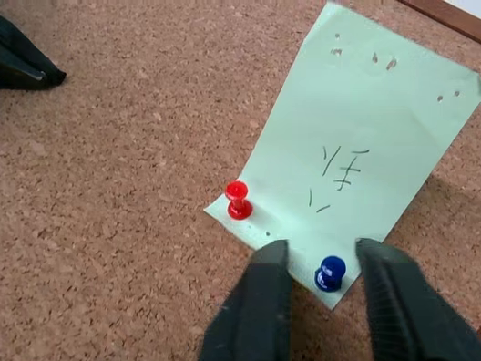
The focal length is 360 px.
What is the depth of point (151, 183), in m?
0.118
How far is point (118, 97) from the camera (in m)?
0.137
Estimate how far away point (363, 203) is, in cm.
10.7
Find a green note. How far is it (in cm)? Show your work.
Location: (371, 107)
Edge pixels: (276, 102), (413, 197)
Size in the image = √((413 - 276)² + (197 - 102)²) = 167 px
Physical size ≈ 5.0 cm
Distance from the camera = focal length · physical size / size in the image = 360 · 5.0 / 167 = 10.8 cm
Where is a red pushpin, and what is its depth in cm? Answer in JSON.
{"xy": [240, 210], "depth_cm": 11.3}
